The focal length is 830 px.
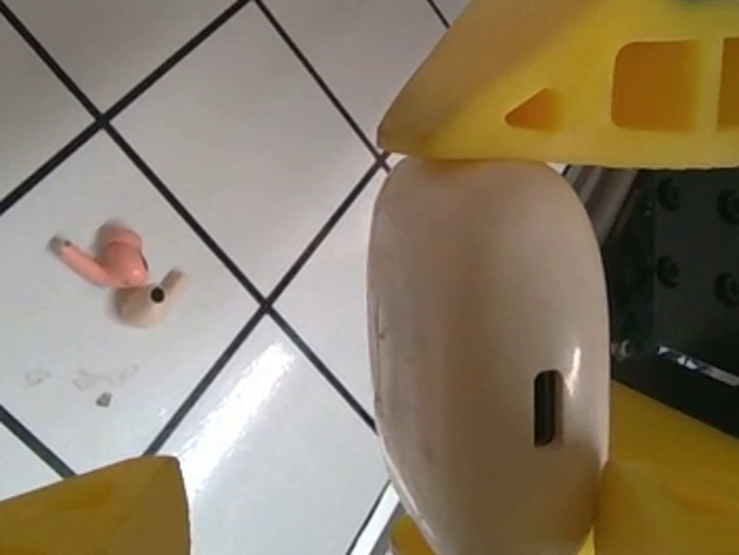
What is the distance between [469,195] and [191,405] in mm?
255

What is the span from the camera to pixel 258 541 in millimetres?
337

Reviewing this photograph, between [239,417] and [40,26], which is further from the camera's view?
[239,417]

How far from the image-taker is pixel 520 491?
0.294 ft

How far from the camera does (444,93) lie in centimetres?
9.6

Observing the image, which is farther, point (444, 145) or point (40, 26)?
point (40, 26)

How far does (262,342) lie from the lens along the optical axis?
1.145 ft

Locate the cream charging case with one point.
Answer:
[478, 369]

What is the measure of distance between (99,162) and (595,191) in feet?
1.073

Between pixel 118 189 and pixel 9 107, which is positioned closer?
pixel 9 107

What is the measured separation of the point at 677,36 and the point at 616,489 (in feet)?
0.164

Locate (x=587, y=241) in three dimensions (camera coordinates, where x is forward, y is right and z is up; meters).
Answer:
(0.090, 0.024, 0.004)

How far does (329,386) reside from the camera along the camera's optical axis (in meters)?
0.368

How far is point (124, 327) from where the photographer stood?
0.311m

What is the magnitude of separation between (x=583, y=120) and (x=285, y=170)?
11.11 inches

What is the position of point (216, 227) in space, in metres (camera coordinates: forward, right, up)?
(0.341, -0.063, 0.021)

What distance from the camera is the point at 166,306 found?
320 mm

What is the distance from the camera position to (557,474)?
0.090 meters
